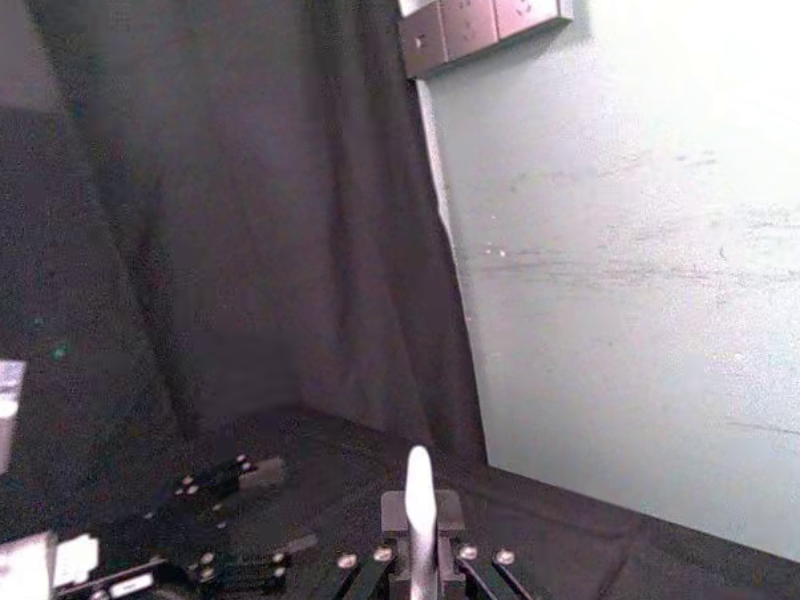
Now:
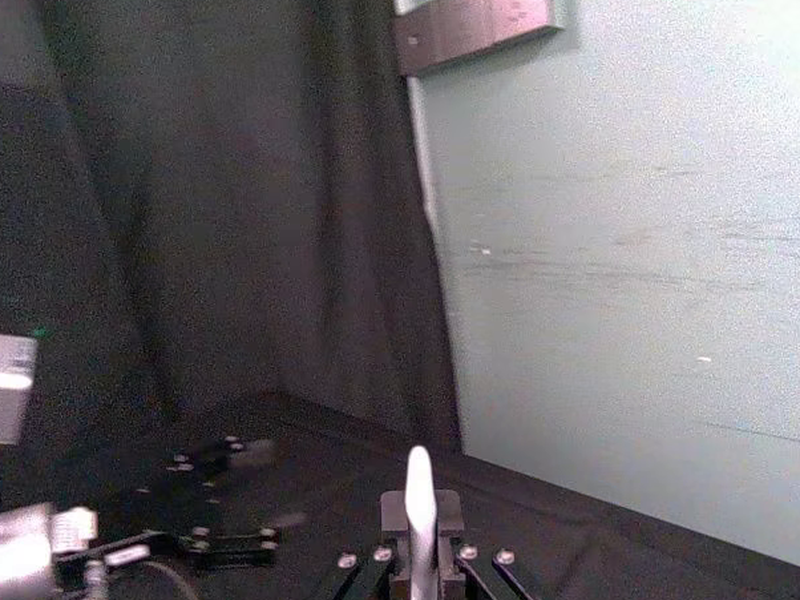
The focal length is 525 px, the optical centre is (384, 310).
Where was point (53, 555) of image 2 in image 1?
[54, 588]
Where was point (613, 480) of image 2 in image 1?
[644, 486]
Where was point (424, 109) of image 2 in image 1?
[433, 112]
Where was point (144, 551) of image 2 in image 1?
[149, 581]
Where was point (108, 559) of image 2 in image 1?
[112, 590]
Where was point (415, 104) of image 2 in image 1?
[423, 107]
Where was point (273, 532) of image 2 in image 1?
[283, 557]
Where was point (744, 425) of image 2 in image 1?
[783, 424]
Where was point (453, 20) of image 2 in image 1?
[458, 18]
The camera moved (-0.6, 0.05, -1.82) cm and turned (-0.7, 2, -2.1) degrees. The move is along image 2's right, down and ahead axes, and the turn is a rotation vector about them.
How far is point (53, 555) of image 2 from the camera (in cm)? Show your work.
In image 1: (54, 588)
Lens distortion: small
With the camera's turn undone = (54, 588) rotated by (0.7, -2, 2.1) degrees = (20, 573)
Parallax in x = 20 − 53 = -33 px
Pixels from centre = 20 − 384 = -364 px
Depth = (focal length × move right − pixels from centre × move ahead) / parallax = (525 × (-0.6) − (-364) × (-1.82)) / (-33) = (-315 − 662.48) / (-33) = -977.48 / (-33) = 29.6 cm
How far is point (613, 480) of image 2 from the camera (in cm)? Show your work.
In image 1: (644, 486)
Lens distortion: small
With the camera's turn undone = (644, 486) rotated by (0.7, -2, 2.1) degrees = (614, 485)
Parallax in y = 485 − 480 = 5 px, too small to triangulate
Depth by eye ≈ 80.9 cm
